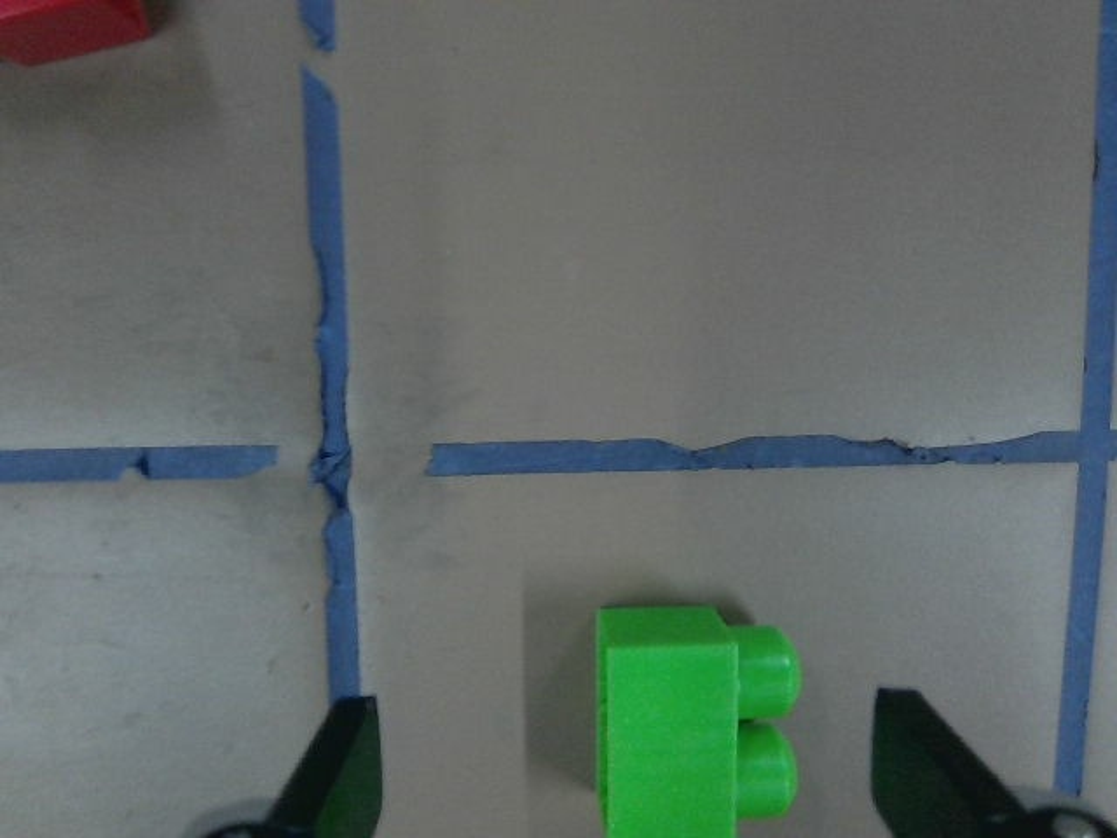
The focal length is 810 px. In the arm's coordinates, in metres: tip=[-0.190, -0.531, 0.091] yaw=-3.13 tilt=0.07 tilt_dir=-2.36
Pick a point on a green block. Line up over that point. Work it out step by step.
Green block: at (688, 767)
Going straight down, the gripper lands at: (585, 583)
Error right in the picture: about 0.025 m
Error up in the picture: about -0.045 m
Picture right, in the arm's axes = (cos(yaw), sin(yaw)) = (cos(-3.13), sin(-3.13)) = (-1.000, -0.012)
Picture up, in the arm's axes = (-sin(yaw), cos(yaw)) = (0.012, -1.000)
Move = error right * picture right + error up * picture up = 0.025 * (-1.000, -0.012) + (-0.045) * (0.012, -1.000) = (-0.026, 0.045) m
Goal = tip + move = (-0.190, -0.531) + (-0.026, 0.045) = (-0.216, -0.486) m
Length of the move = sqrt((-0.026)^2 + 0.045^2) = 0.052 m
Lined up before the move (within 0.02 m)? 0.052 >= 0.02, so no
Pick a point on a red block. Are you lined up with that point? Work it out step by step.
Red block: at (41, 30)
Going straight down, the gripper lands at: (585, 583)
Error right in the picture: about -0.141 m
Error up in the picture: about 0.159 m
Picture right, in the arm's axes = (cos(yaw), sin(yaw)) = (cos(-3.13), sin(-3.13)) = (-1.000, -0.012)
Picture up, in the arm's axes = (-sin(yaw), cos(yaw)) = (0.012, -1.000)
Move = error right * picture right + error up * picture up = -0.141 * (-1.000, -0.012) + 0.159 * (0.012, -1.000) = (0.143, -0.157) m
Goal = tip + move = (-0.190, -0.531) + (0.143, -0.157) = (-0.047, -0.688) m
Length of the move = sqrt(0.143^2 + (-0.157)^2) = 0.212 m
Lined up (within 0.02 m)? 0.212 >= 0.02, so no
